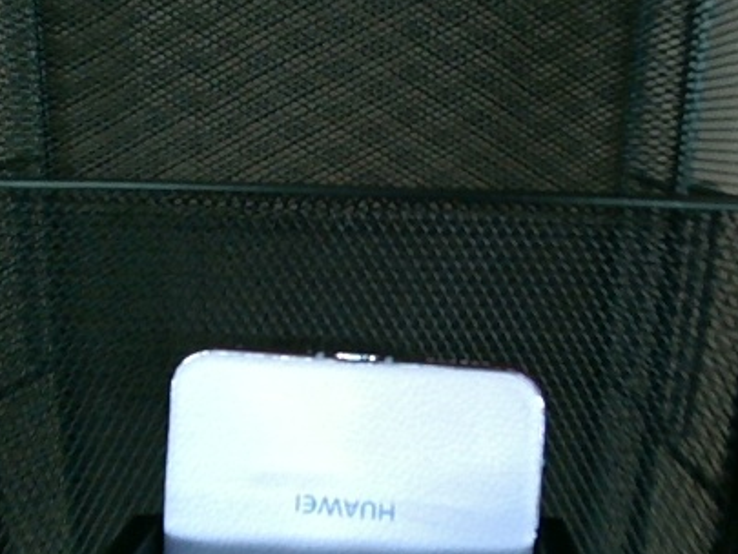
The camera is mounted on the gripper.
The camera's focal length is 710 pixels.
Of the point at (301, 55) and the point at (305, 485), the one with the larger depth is the point at (301, 55).
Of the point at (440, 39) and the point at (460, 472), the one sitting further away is the point at (440, 39).
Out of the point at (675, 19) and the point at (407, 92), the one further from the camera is the point at (407, 92).
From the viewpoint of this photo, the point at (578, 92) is 11 in away.
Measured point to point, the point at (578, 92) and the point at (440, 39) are 2 in apart.
